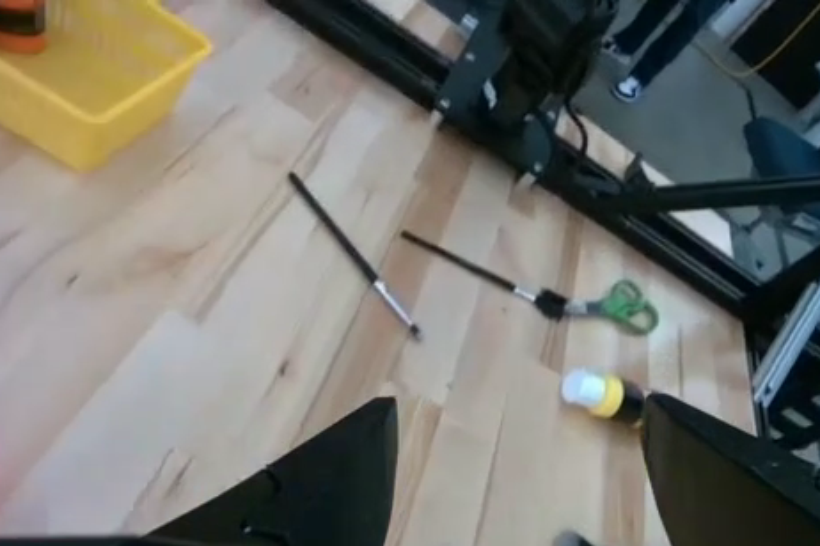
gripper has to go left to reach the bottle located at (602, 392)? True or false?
False
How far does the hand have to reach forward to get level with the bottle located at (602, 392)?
0.295 metres
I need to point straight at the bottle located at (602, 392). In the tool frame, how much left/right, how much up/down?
Right 0.083 metres; down 0.141 metres
